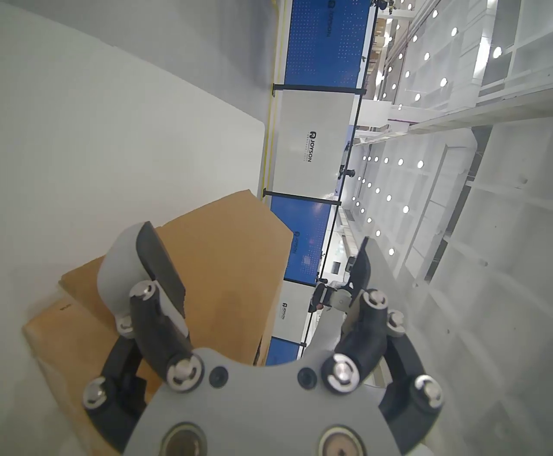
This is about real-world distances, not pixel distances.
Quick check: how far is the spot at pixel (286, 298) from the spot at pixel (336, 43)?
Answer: 3.73 meters.
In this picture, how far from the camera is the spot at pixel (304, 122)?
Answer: 2.67 meters.
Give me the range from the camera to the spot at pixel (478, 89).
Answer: 3.46 meters.
